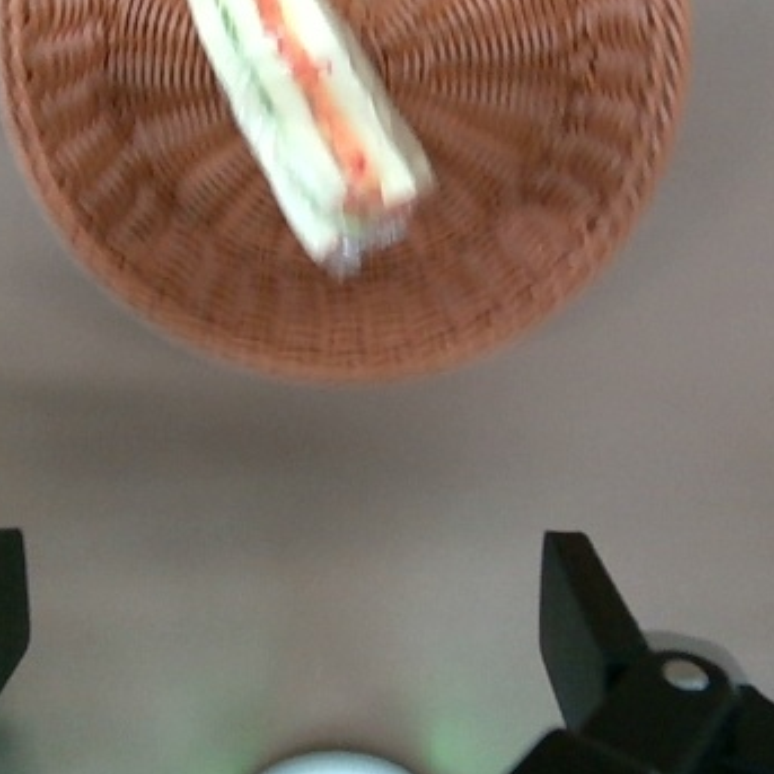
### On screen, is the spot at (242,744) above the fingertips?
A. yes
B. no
B

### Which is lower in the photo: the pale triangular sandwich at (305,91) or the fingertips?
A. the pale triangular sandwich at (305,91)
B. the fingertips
B

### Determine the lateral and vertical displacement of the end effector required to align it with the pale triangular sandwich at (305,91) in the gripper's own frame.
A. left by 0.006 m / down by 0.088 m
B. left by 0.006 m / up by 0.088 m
B

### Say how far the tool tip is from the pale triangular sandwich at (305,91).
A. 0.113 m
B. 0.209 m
B

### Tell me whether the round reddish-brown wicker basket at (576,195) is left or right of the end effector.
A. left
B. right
B

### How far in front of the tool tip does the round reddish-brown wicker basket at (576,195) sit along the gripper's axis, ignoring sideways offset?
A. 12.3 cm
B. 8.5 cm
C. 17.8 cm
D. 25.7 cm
D

